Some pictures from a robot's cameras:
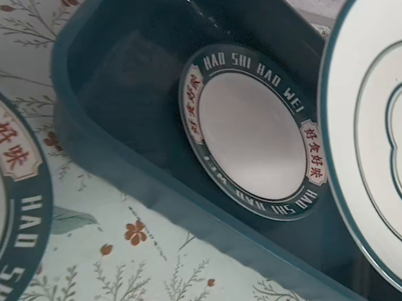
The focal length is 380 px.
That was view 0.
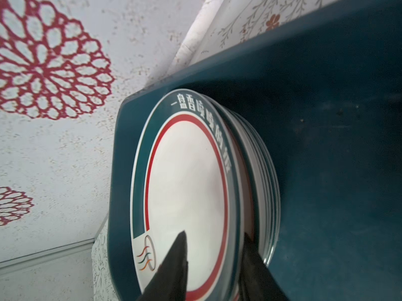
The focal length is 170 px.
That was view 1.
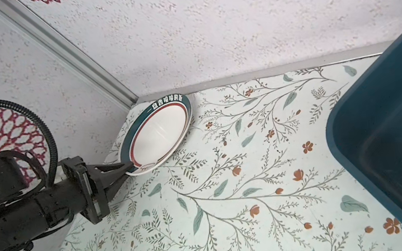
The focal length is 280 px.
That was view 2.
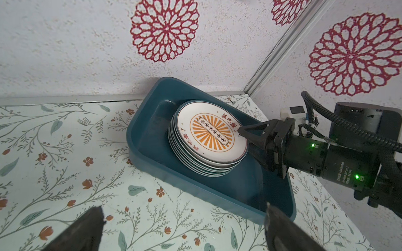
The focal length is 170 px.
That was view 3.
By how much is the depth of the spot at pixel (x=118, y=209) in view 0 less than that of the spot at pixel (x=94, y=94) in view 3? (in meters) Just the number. 0.119
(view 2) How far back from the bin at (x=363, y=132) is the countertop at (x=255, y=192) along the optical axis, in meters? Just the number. 0.092
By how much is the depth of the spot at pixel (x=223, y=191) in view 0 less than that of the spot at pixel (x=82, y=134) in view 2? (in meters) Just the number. 0.443
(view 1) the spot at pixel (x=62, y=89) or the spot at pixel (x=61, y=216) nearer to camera spot at pixel (x=62, y=89)
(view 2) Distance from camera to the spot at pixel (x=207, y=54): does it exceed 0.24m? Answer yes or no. yes
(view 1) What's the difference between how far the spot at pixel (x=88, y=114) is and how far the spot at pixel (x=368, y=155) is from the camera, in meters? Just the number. 0.218
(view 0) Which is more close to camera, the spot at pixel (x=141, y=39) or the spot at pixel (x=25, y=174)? spot at pixel (x=25, y=174)
